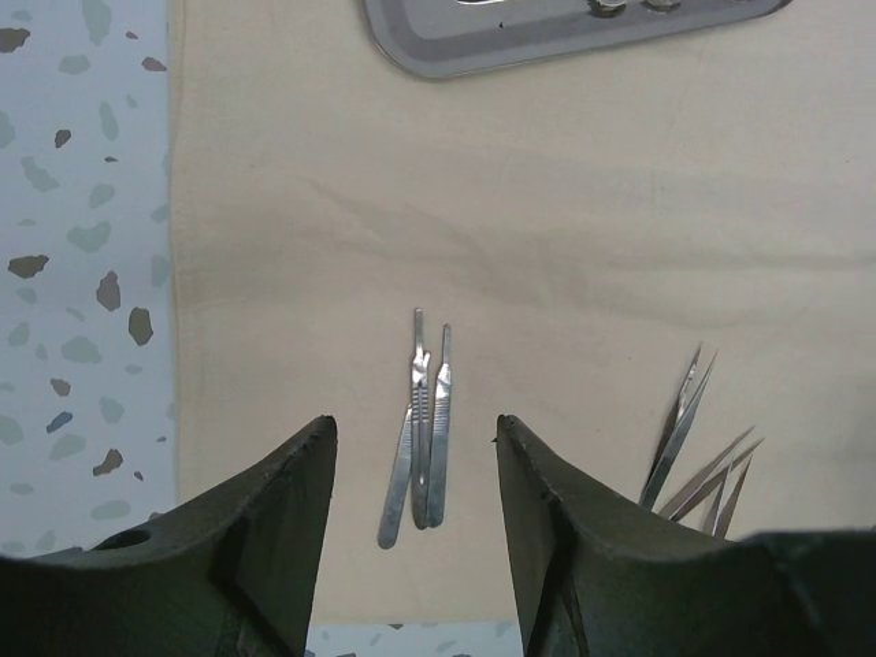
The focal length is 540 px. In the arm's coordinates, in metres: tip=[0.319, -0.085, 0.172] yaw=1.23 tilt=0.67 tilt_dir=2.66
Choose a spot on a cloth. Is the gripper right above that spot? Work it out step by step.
Cloth: pixel (607, 211)
Spot straight below the gripper: (395, 327)
Offset right in the picture ~ 0.121 m
Offset up in the picture ~ 0.066 m
Picture right, in the arm's axes = (cos(yaw), sin(yaw)) = (cos(1.23), sin(1.23)) = (0.334, 0.942)
Picture up, in the arm's axes = (-sin(yaw), cos(yaw)) = (-0.942, 0.334)
Move = offset right * picture right + offset up * picture up = 0.121 * (0.334, 0.942) + 0.066 * (-0.942, 0.334) = (-0.022, 0.136) m
Target = tip + move = (0.319, -0.085) + (-0.022, 0.136) = (0.297, 0.051) m
Length of the move = sqrt((-0.022)**2 + 0.136**2) = 0.138 m
Lined up (within 0.02 m)? 0.138 >= 0.02, so no
